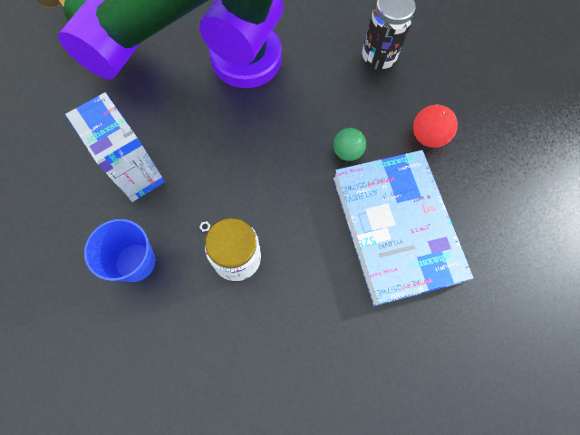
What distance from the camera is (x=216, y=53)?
0.76 m

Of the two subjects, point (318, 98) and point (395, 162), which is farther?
point (318, 98)

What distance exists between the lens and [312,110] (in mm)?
799

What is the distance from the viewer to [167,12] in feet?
2.11

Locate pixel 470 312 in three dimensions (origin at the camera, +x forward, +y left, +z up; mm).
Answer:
(686, -290, -152)

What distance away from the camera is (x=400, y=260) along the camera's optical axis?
2.216ft

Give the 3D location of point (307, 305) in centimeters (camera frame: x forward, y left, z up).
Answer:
(68.3, -2.8, -14.1)

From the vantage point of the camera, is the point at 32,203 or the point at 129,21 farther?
the point at 32,203

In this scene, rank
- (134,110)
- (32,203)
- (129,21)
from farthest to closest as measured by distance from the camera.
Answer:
(134,110)
(32,203)
(129,21)

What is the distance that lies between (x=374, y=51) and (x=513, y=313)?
51.1 cm

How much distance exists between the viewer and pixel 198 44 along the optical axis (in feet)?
2.76

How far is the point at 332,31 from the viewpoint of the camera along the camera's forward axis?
860 millimetres

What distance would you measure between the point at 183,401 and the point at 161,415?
0.118 ft

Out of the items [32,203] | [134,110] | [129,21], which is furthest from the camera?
[134,110]

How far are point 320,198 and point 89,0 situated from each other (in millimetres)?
503

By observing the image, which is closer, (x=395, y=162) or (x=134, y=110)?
(x=395, y=162)

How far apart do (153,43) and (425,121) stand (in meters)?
0.54

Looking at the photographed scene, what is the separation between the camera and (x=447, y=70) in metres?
0.84

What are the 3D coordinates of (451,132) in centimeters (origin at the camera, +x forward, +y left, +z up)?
(72.9, -27.5, 14.4)

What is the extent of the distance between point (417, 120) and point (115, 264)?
560 mm

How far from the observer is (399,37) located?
746mm

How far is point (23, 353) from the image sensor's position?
2.128 ft

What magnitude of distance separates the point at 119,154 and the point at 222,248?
0.20 meters
